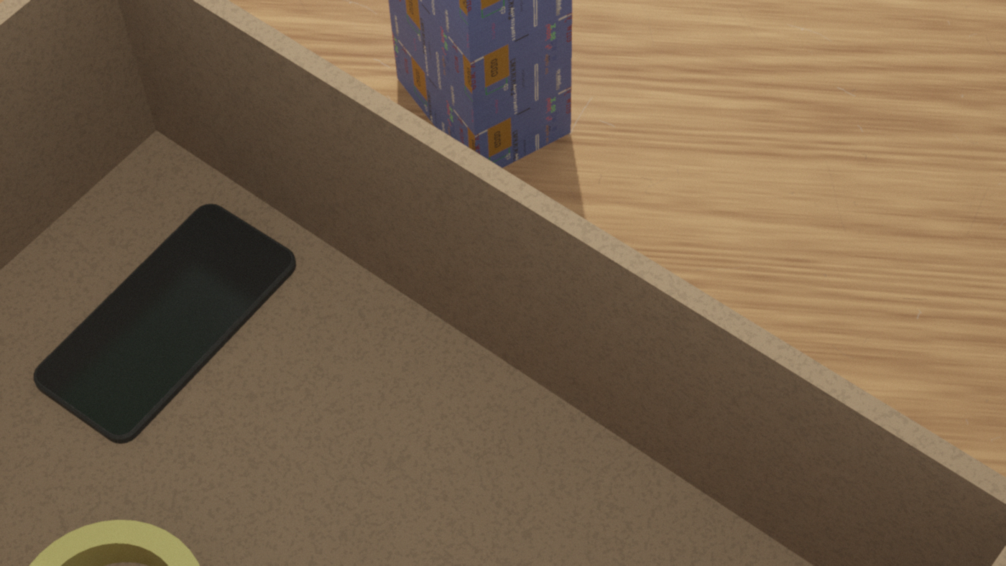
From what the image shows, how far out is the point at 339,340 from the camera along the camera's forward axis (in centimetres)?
104.7

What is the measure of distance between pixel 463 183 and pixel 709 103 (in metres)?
0.278

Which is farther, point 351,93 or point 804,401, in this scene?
point 351,93

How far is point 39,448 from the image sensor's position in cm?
101.3

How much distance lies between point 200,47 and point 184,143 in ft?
0.412

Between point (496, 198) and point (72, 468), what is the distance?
29.6 centimetres

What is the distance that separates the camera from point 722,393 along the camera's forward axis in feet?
2.933

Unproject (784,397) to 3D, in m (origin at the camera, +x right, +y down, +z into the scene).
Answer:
(0.134, 0.055, 0.857)

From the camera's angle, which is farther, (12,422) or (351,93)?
(12,422)

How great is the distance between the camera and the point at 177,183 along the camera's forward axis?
111.3 centimetres

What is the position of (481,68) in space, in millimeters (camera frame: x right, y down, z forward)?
(-12, -123, 1029)

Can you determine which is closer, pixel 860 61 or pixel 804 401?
pixel 804 401

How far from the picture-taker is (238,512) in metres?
0.987

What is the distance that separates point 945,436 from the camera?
100.6 centimetres

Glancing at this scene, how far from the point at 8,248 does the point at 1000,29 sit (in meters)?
0.642

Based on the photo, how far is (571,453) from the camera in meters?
1.003

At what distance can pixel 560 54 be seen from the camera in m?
1.062

